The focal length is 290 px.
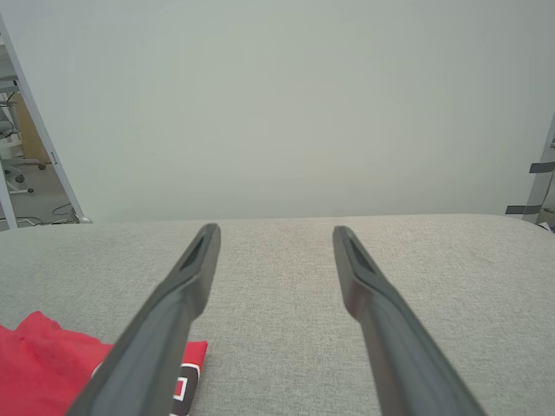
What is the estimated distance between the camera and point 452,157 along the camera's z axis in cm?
59.0

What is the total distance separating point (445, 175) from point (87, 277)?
677mm

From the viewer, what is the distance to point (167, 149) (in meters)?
0.706

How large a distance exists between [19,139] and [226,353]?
12.227 ft

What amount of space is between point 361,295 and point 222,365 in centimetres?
21.0

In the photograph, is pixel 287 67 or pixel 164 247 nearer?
pixel 164 247

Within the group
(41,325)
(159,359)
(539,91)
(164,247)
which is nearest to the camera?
(159,359)

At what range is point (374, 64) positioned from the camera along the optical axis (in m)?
0.538

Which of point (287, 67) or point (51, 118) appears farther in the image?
point (51, 118)

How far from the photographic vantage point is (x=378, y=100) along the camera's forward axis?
566 mm

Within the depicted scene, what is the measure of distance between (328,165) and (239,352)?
0.479m

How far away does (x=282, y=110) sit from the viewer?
0.609 metres

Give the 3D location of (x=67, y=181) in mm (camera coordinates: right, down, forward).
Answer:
(-640, -80, 825)

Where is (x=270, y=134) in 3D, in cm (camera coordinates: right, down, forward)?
(-1.6, -16.5, 63.9)

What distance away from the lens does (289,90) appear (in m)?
0.588

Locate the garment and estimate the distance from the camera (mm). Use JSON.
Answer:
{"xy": [24, 370], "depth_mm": 215}

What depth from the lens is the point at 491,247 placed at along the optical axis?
377 millimetres

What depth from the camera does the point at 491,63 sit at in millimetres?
503
